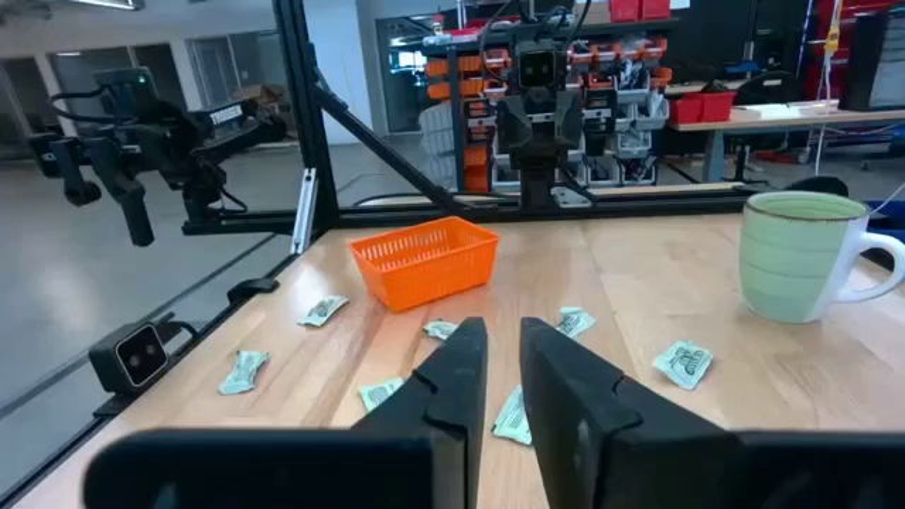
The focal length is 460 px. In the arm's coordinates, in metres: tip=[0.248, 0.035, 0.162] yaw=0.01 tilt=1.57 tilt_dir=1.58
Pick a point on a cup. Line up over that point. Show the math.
Cup: at (806, 238)
Where the gripper would land: below the picture
Offset right in the picture ≈ 0.267 m
Offset up in the picture ≈ 0.255 m
Picture right, in the arm's axes = (cos(yaw), sin(yaw)) = (cos(0.01), sin(0.01)) = (1.000, 0.010)
Picture up, in the arm's axes = (-sin(yaw), cos(yaw)) = (-0.010, 1.000)
Move = offset right × picture right + offset up × picture up = 0.267 × (1.000, 0.010) + 0.255 × (-0.010, 1.000) = (0.264, 0.258) m
Target = tip + move = (0.248, 0.035) + (0.264, 0.258) = (0.512, 0.293) m
Distance to move = √(0.264² + 0.258²) = 0.369 m
Lined up to begin with (within 0.02 m)? 0.369 ≥ 0.02, so no
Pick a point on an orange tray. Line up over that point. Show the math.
Orange tray: at (422, 262)
Where the gripper would land: below the picture
Offset right in the picture ≈ -0.056 m
Offset up in the picture ≈ 0.352 m
Picture right, in the arm's axes = (cos(yaw), sin(yaw)) = (cos(0.01), sin(0.01)) = (1.000, 0.010)
Picture up, in the arm's axes = (-sin(yaw), cos(yaw)) = (-0.010, 1.000)
Move = offset right × picture right + offset up × picture up = -0.056 × (1.000, 0.010) + 0.352 × (-0.010, 1.000) = (-0.060, 0.351) m
Target = tip + move = (0.248, 0.035) + (-0.060, 0.351) = (0.188, 0.386) m
Distance to move = √((-0.060)² + 0.351²) = 0.356 m
Lined up to begin with (within 0.02 m)? 0.356 ≥ 0.02, so no
